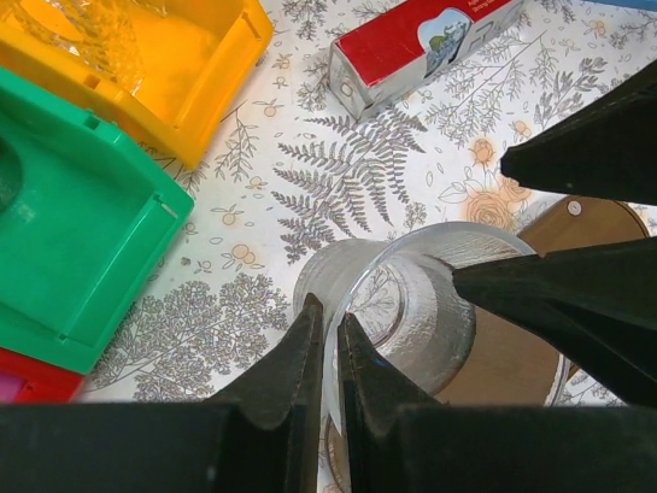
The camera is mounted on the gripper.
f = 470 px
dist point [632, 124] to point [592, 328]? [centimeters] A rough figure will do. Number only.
5
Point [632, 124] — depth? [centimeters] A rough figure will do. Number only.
12
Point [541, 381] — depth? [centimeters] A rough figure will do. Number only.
16
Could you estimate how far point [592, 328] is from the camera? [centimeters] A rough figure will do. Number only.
11
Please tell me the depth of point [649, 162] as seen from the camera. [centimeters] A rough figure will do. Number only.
12
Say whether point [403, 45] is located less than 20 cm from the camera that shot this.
No.
